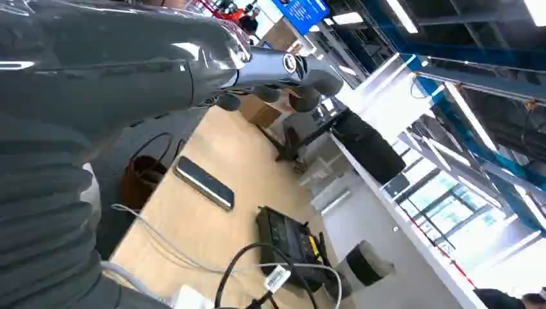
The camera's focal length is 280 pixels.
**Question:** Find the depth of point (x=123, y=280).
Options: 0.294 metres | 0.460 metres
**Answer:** 0.294 metres

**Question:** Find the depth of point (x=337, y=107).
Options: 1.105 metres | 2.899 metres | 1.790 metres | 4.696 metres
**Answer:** 1.105 metres

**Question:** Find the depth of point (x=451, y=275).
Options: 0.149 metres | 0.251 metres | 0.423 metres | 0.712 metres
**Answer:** 0.423 metres

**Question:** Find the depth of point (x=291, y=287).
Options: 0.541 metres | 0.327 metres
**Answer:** 0.541 metres

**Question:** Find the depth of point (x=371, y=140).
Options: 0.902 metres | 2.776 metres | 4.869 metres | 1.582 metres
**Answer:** 0.902 metres

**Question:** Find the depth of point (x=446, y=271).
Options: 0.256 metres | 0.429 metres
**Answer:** 0.429 metres

